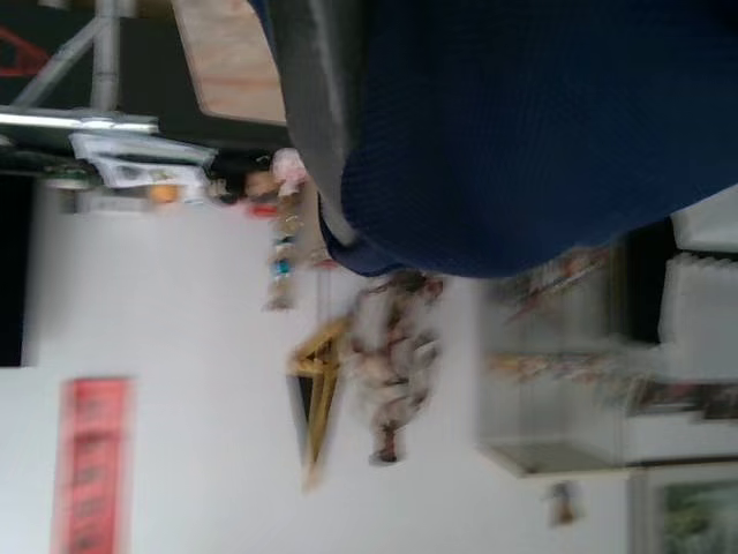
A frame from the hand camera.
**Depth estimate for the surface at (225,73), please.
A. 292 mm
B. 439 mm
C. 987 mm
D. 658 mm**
D.

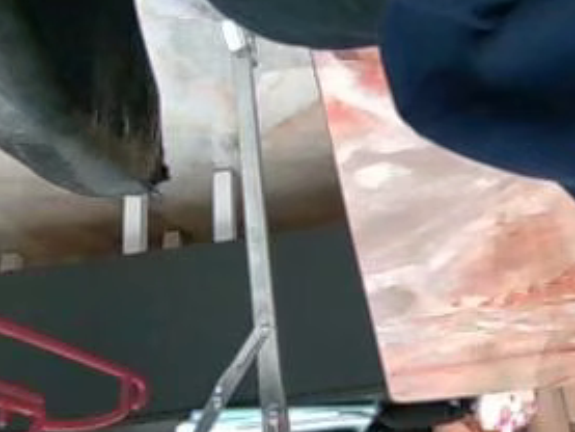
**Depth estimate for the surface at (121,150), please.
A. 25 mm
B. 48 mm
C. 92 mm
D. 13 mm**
C.

